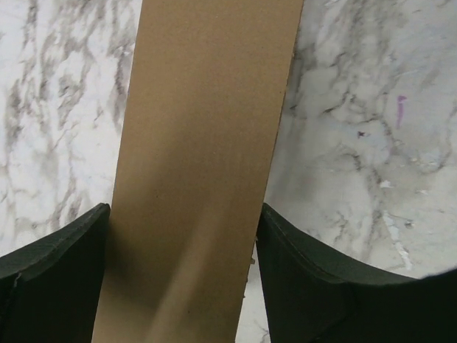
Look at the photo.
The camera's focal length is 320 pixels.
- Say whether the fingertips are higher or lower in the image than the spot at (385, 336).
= higher
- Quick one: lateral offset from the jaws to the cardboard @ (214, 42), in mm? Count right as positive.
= +14
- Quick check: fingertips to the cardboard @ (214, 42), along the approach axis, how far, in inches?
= 1.1
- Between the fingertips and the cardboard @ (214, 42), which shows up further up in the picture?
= the cardboard @ (214, 42)
